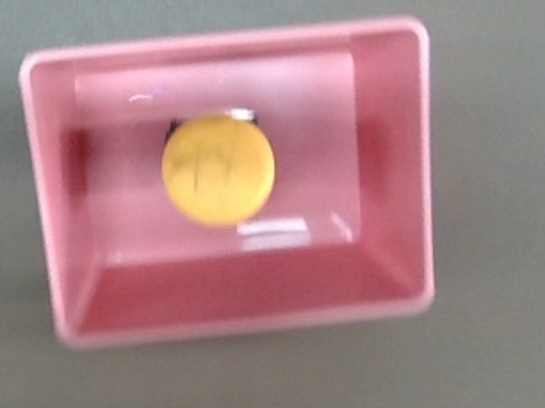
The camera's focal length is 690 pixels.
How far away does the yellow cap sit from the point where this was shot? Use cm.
23.5 cm
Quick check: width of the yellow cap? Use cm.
3.8 cm
